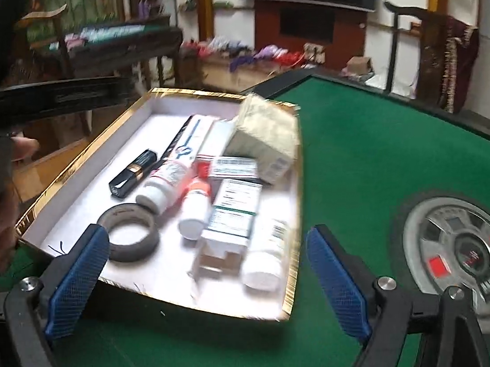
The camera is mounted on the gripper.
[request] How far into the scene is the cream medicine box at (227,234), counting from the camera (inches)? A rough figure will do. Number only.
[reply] 8
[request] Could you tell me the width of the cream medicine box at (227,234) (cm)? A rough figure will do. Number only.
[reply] 4
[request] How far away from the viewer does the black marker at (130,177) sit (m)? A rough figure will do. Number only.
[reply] 0.29
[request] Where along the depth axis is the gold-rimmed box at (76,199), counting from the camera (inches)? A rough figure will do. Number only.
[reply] 11
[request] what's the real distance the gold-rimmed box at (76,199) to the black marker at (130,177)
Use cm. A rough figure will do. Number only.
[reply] 7
